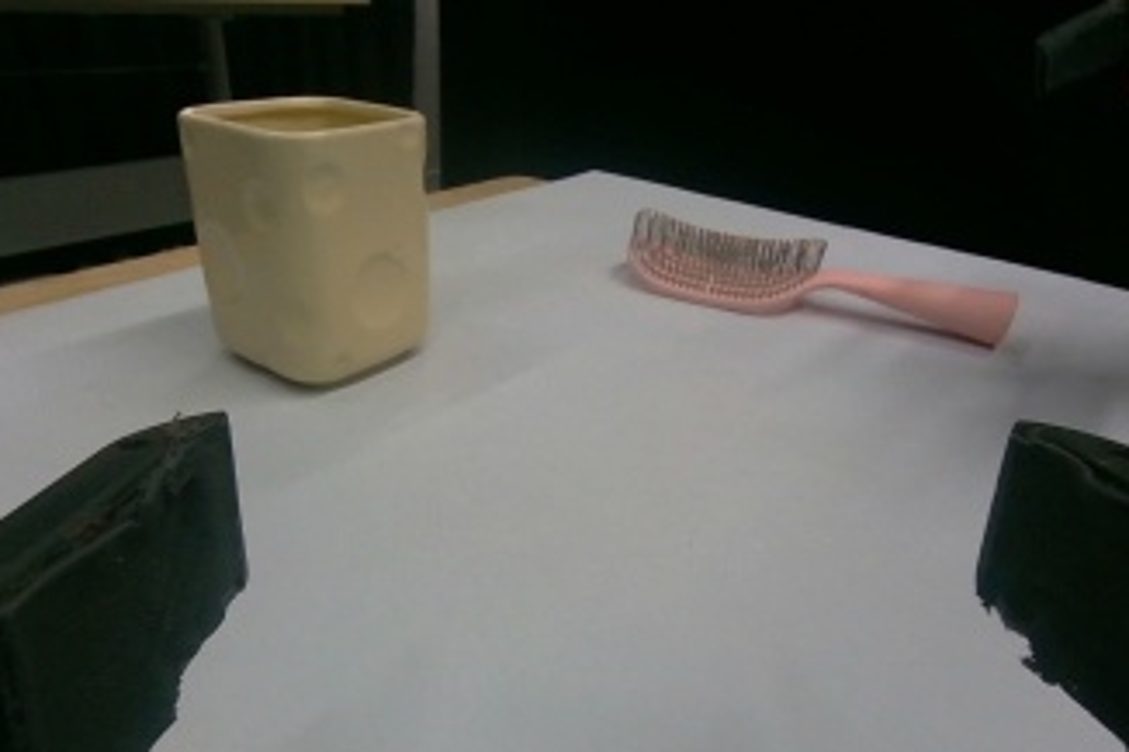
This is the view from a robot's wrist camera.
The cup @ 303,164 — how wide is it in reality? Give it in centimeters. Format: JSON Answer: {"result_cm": 9.8}
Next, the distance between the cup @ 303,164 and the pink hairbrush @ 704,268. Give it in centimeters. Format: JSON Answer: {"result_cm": 26.5}
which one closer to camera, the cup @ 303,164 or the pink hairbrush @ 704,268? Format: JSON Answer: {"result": "cup"}
